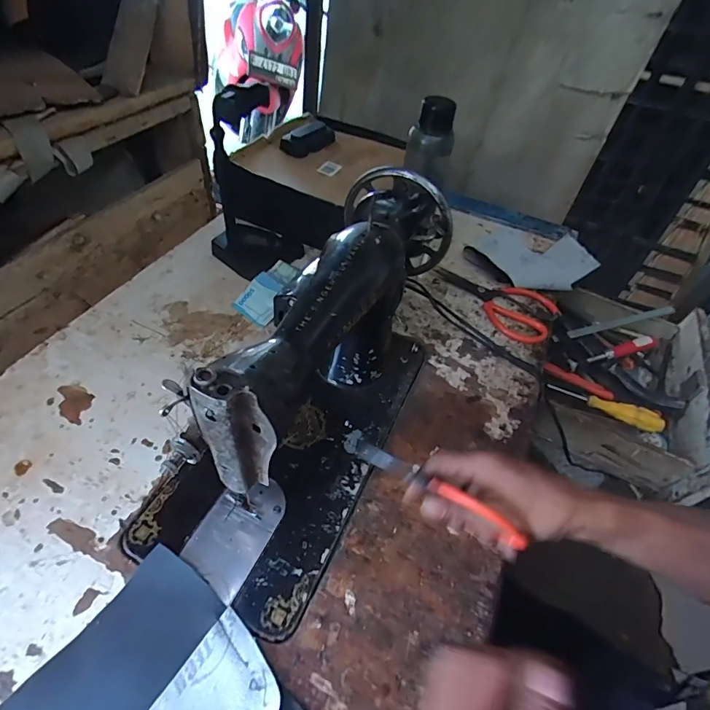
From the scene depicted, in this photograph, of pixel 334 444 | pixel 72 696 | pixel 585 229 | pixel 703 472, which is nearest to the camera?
pixel 72 696

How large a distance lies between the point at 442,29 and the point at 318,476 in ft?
2.722

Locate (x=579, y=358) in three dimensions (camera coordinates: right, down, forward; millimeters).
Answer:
(387, 6, 702)

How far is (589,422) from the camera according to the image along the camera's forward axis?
1.938ft

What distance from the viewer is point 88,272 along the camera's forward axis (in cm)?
66.1

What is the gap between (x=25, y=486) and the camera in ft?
1.275

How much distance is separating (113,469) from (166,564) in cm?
11.7

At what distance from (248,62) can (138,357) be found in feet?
6.918

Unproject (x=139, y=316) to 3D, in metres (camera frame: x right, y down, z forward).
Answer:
(-0.287, -0.052, 0.542)

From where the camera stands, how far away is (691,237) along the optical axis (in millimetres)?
1411

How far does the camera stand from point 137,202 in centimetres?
69.7

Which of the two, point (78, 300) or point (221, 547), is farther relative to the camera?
point (78, 300)

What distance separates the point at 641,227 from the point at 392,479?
1.568 m

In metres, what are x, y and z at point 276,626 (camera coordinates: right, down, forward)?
(-0.064, 0.223, 0.335)

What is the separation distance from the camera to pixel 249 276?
0.618 meters

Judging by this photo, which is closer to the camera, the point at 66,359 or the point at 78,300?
the point at 66,359

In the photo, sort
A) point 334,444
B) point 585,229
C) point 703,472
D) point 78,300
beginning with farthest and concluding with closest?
point 585,229 > point 78,300 > point 703,472 > point 334,444

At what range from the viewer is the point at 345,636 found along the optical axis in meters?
0.336

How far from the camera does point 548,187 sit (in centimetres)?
88.7

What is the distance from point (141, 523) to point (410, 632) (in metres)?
0.258

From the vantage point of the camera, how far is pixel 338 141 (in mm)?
771

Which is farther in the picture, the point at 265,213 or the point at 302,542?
the point at 265,213

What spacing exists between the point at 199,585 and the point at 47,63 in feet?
2.502
